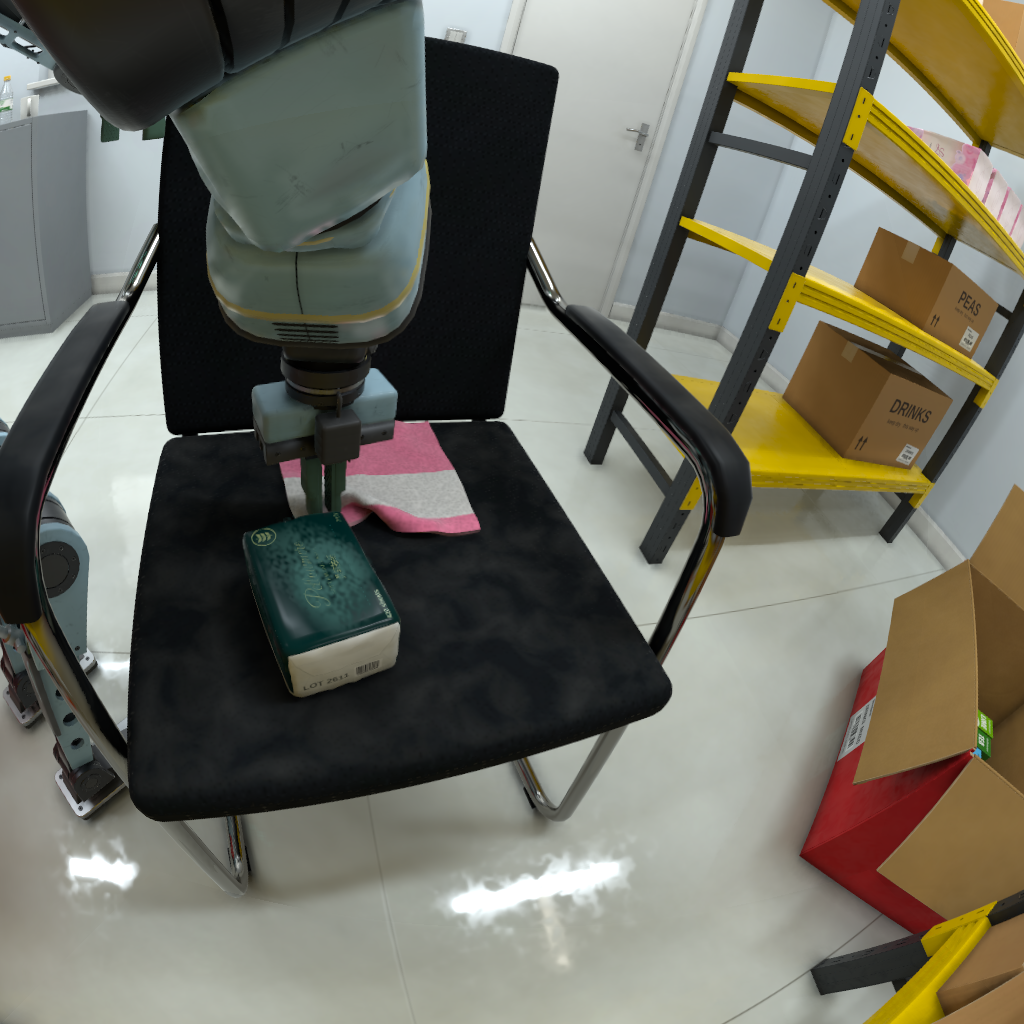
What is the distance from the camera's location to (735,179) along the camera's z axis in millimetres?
2291

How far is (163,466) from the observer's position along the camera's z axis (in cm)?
49.8

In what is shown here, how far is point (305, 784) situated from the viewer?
310 millimetres

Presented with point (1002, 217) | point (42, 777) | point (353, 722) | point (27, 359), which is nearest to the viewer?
point (353, 722)

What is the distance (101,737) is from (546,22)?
8.754ft

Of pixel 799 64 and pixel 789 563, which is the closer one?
pixel 789 563

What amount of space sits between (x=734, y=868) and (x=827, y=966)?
10.41 inches

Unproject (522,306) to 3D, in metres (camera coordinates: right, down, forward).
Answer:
(0.053, -1.040, 2.544)

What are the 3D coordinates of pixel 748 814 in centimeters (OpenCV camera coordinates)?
(43.4, 55.6, 79.6)

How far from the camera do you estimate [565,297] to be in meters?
2.598

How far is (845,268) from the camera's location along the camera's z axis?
80.05 inches

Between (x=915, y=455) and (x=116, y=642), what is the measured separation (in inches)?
88.68

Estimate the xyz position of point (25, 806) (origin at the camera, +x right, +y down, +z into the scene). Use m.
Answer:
(-0.764, 0.462, 0.484)

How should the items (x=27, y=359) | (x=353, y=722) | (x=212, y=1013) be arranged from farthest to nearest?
(x=27, y=359)
(x=212, y=1013)
(x=353, y=722)

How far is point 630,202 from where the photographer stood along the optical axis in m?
2.299

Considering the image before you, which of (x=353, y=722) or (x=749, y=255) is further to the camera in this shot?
(x=749, y=255)

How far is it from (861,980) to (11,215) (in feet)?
10.240

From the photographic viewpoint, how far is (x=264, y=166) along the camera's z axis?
103mm

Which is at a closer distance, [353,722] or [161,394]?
[353,722]

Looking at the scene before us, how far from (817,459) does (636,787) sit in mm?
1004

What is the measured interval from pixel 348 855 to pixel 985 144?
8.613ft

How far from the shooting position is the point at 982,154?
0.727 m

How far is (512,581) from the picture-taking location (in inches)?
19.49
